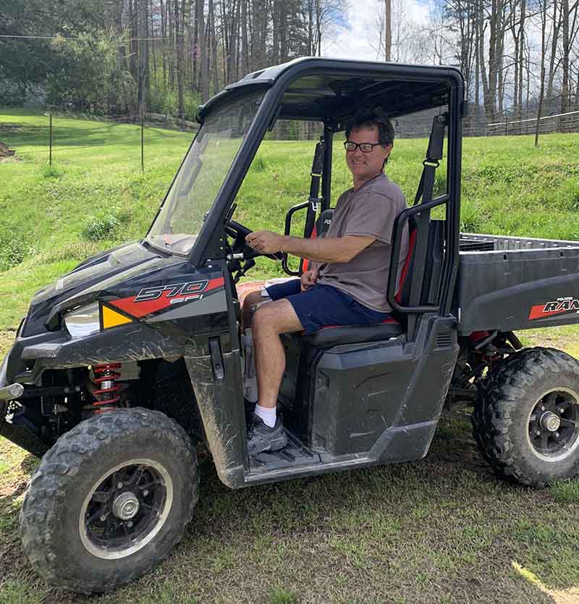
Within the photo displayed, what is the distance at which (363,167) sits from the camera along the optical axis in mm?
3387

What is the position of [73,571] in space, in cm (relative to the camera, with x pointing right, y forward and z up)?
(-91, 263, -114)

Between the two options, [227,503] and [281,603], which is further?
[227,503]

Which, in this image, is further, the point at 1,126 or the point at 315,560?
the point at 1,126

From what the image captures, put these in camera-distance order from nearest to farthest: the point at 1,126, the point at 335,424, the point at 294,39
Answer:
1. the point at 335,424
2. the point at 1,126
3. the point at 294,39

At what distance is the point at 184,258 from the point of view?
295 cm

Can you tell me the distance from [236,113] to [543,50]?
112ft

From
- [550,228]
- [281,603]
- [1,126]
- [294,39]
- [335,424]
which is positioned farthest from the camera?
[294,39]

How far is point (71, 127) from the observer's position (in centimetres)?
3225

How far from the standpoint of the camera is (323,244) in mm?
3150

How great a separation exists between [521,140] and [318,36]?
25149 mm

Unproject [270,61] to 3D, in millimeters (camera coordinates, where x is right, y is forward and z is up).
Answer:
(-1223, 39656, 15301)

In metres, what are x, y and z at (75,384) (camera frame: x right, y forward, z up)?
(-1.04, 3.03, -0.40)

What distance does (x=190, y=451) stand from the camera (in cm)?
292

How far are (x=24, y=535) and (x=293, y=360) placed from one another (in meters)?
1.54

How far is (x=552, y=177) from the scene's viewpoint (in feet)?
40.1

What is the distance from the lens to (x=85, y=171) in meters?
17.1

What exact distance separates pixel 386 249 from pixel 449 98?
2.72 ft

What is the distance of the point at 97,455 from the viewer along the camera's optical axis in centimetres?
266

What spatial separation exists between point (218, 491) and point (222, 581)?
784 mm

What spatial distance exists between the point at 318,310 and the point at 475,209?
29.3 feet

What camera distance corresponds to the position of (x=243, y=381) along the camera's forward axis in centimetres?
336

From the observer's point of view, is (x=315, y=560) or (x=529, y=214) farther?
(x=529, y=214)
